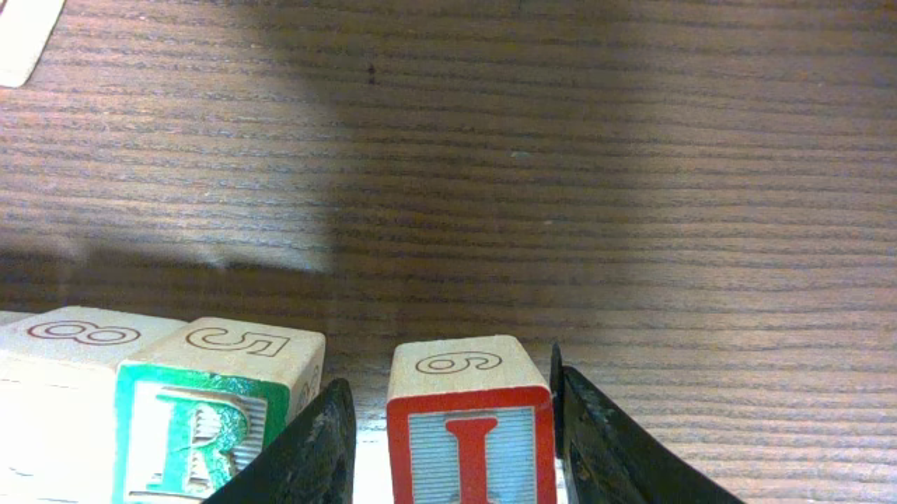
Which half of the photo could you skip when looking for the cube at [66, 345], left or right?
A) right B) left
-> A
If the block at [468, 405] and the cube at [66, 345] traded places, would the block at [468, 405] end up to the right or left of the cube at [66, 345]?
A) left B) right
-> A
